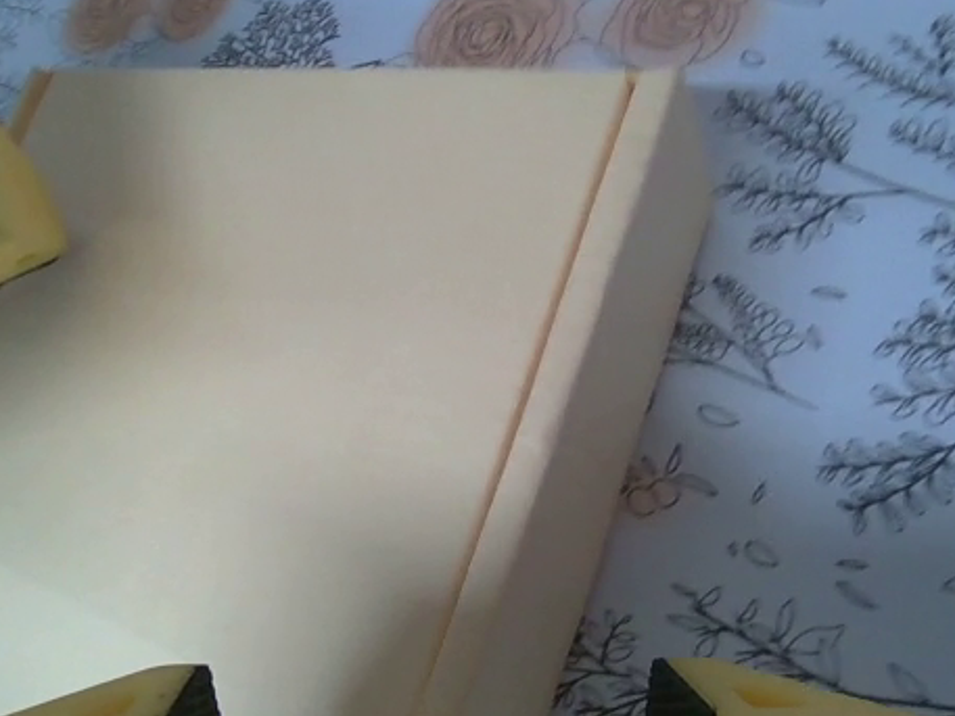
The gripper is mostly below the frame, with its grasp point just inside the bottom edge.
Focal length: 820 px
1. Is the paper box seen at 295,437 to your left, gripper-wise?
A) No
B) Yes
B
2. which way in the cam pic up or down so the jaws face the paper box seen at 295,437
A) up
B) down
A
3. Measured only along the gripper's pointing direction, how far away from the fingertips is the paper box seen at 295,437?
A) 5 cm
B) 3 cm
B
